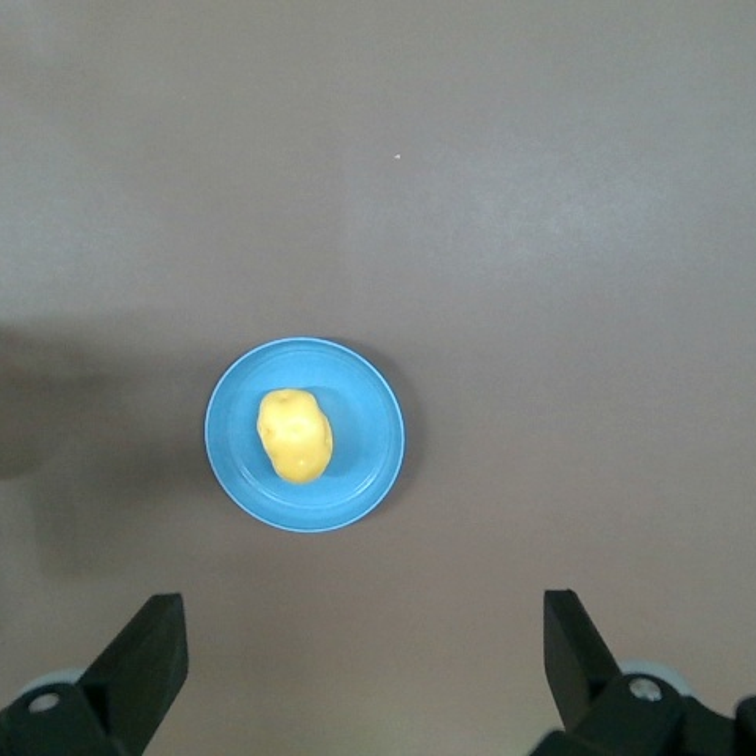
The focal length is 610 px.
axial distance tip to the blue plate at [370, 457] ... 44 centimeters.
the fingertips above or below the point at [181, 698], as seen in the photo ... Above.
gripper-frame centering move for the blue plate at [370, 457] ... Left by 2 centimeters, down by 7 centimeters.
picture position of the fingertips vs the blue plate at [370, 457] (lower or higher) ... Lower.
